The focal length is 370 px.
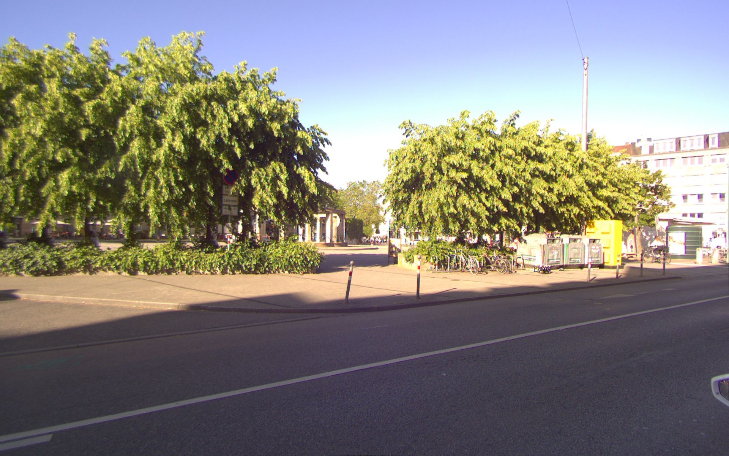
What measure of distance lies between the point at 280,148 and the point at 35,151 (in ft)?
24.0

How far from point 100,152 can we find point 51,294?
5393 mm

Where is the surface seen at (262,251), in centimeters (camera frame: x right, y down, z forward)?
(-390, 73, 1397)

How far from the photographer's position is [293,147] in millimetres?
13749

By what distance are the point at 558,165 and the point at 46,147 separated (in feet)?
67.8

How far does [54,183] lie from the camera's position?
1172 cm

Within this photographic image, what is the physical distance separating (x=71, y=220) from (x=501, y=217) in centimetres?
1636

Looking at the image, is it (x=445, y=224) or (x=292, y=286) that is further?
(x=445, y=224)

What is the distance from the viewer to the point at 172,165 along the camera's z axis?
39.1 ft

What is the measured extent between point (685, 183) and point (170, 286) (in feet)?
271

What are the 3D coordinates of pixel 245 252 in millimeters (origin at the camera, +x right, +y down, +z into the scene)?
(-4406, 744, 13543)

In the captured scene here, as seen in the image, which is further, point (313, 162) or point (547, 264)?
point (547, 264)

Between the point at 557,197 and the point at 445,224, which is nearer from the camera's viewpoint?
the point at 445,224

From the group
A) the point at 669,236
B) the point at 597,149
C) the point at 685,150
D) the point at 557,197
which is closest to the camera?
the point at 557,197

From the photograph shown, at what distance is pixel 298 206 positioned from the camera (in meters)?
14.0

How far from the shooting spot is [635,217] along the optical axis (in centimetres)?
3139

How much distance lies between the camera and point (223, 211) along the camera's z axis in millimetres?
13336

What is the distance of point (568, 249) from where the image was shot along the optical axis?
17692 mm

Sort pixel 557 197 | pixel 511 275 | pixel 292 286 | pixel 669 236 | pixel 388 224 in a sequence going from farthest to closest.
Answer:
pixel 669 236
pixel 557 197
pixel 388 224
pixel 511 275
pixel 292 286

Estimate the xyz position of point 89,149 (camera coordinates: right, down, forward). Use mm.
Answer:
(-8707, -2433, 11725)

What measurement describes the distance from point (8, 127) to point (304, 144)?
29.6 ft

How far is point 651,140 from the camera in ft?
226

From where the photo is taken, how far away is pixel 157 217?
1276cm
